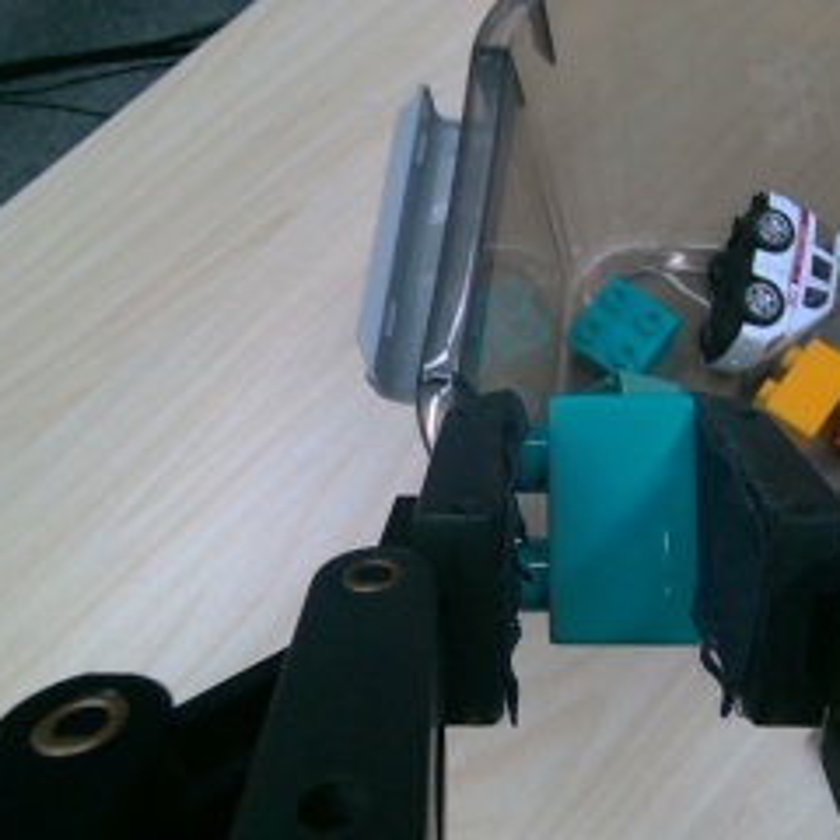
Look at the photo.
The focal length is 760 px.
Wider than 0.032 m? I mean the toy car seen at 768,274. yes
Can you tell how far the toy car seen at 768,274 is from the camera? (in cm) I'd estimate 26.3 cm.
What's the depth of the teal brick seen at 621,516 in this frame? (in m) About 0.097 m from the camera.
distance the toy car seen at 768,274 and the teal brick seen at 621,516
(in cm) Around 19.1 cm, point to point.
